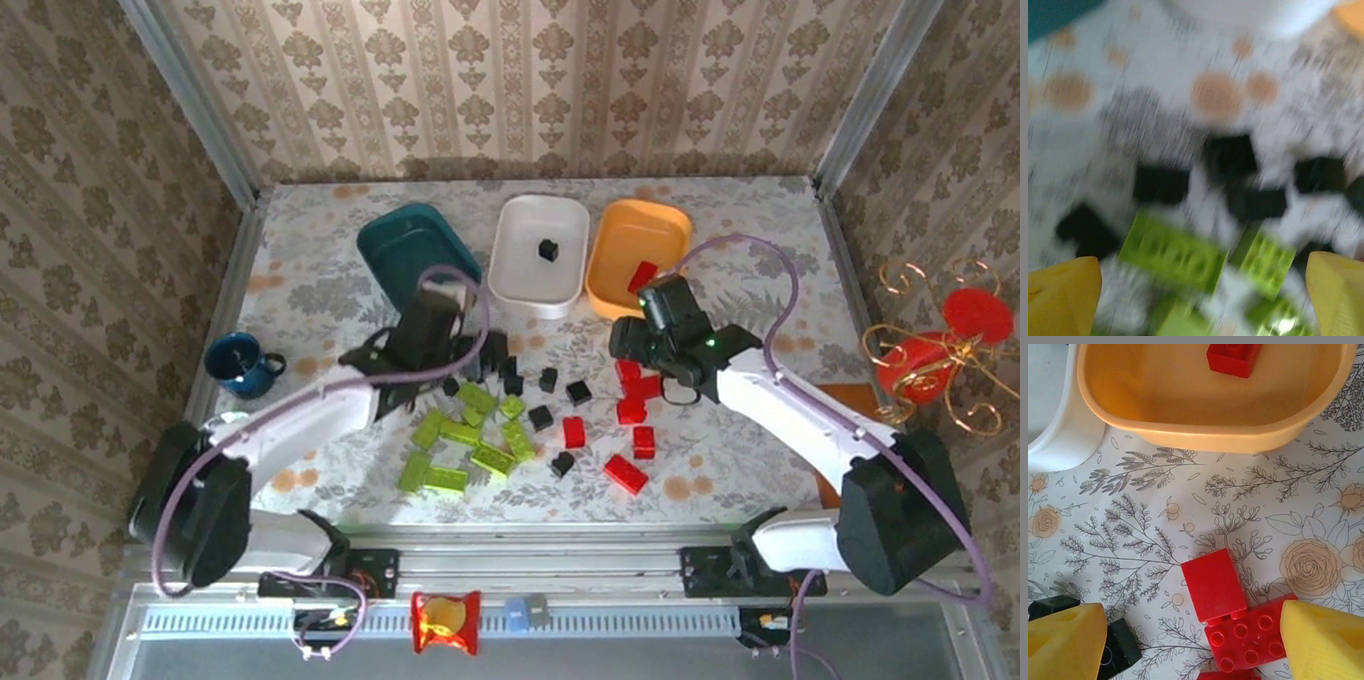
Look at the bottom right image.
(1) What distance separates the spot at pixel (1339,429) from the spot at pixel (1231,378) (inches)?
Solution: 3.5 in
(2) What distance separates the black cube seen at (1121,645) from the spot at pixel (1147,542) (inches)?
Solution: 3.0 in
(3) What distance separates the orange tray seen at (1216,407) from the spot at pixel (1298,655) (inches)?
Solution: 7.2 in
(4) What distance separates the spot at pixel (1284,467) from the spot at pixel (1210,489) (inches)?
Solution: 2.2 in
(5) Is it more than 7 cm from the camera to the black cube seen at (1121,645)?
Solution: yes
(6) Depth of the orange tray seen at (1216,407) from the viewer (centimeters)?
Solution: 21.5 cm
